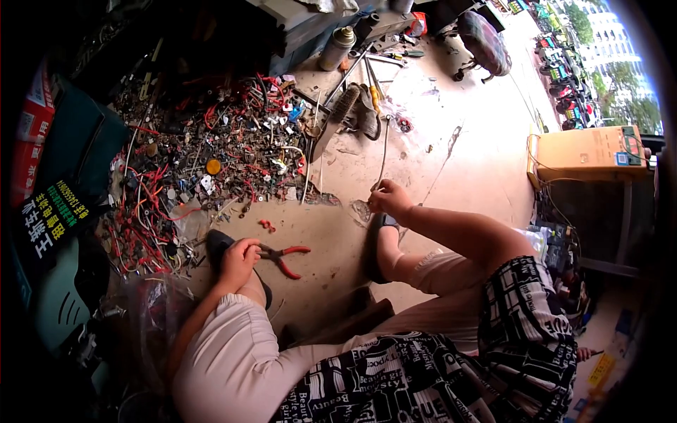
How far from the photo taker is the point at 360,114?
1.882 feet

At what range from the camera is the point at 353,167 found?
605mm

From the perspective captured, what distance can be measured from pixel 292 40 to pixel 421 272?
543 millimetres

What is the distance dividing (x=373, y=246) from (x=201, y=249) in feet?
1.60

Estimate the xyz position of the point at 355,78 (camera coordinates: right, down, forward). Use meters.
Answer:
(0.043, -0.382, 0.587)

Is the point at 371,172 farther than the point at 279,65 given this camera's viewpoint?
Yes

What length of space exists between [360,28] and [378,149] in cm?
40.1

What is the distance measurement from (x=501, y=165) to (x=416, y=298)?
80.9 centimetres

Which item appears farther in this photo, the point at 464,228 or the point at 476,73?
the point at 476,73

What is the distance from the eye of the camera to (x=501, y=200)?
916 mm

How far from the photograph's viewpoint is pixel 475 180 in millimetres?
815

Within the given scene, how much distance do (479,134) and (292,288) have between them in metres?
0.98

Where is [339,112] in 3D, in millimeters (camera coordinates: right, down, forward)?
(-4, -237, 538)

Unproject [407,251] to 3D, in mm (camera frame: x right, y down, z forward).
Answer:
(221, 160, 690)

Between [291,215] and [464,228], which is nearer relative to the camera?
[464,228]

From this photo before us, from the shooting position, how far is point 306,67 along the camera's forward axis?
541mm

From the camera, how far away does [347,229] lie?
60.9 cm

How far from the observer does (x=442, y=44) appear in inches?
28.54

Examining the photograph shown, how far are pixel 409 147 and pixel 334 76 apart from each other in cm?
32.4

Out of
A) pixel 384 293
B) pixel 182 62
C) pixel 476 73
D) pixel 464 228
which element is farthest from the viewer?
pixel 476 73

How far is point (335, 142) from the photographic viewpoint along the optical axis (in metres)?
0.59

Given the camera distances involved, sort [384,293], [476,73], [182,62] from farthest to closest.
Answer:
[476,73] > [384,293] > [182,62]

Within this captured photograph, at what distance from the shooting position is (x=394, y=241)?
581 mm
